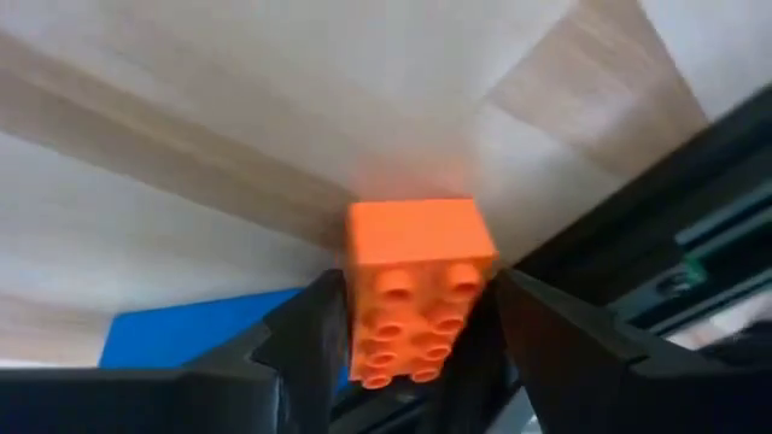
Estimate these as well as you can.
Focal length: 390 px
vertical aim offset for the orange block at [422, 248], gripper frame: up by 0.018 metres
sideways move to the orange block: left by 0.004 metres
